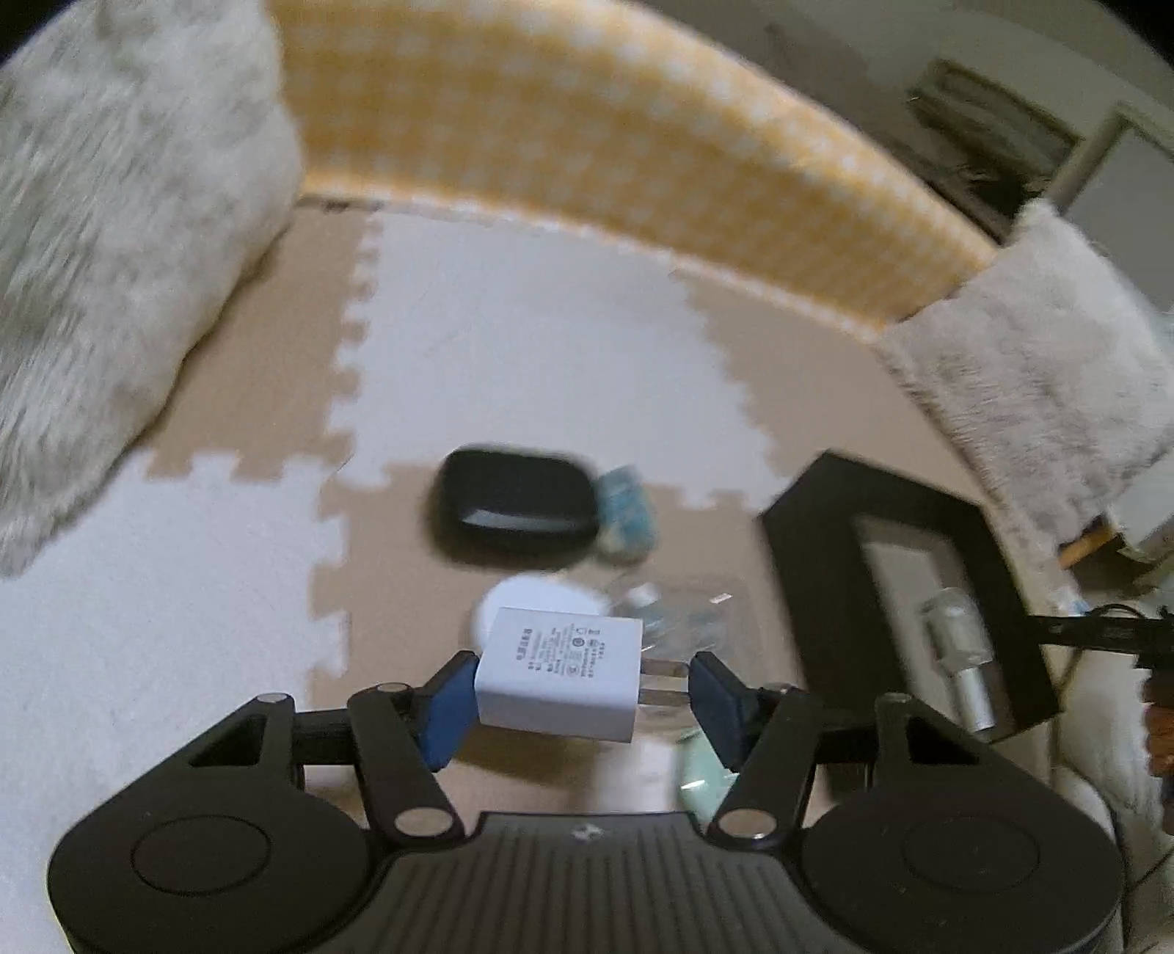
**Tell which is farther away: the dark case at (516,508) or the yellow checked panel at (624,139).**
The yellow checked panel.

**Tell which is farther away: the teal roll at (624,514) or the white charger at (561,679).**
The teal roll.

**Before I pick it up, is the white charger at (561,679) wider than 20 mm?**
Yep.

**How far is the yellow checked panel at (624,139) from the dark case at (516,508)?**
13 in.

